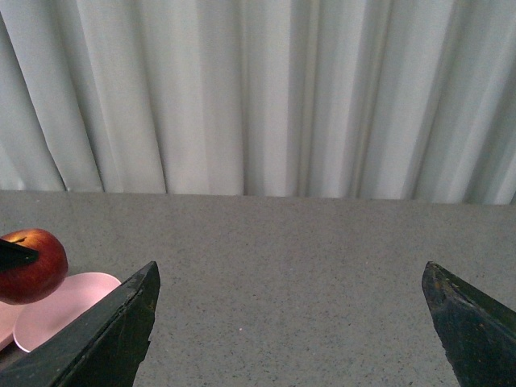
Give the two-axis move, ignoring depth, that centers the gripper on the apple at column 26, row 284. Report lengths in centimeters.
left: 22.9 cm, down: 15.3 cm
Gripper needs to face the plate at column 43, row 318. What's the shift across and up/down in centimeters?
left: 28.4 cm, down: 26.9 cm
How far forward along the gripper's axis does the apple at column 26, row 284 sit relative to the gripper's fingertips in centimeters?
14.3 cm
Forward distance along the gripper's axis, fingertips to the plate at column 43, row 318 in centimeters?
19.9 cm
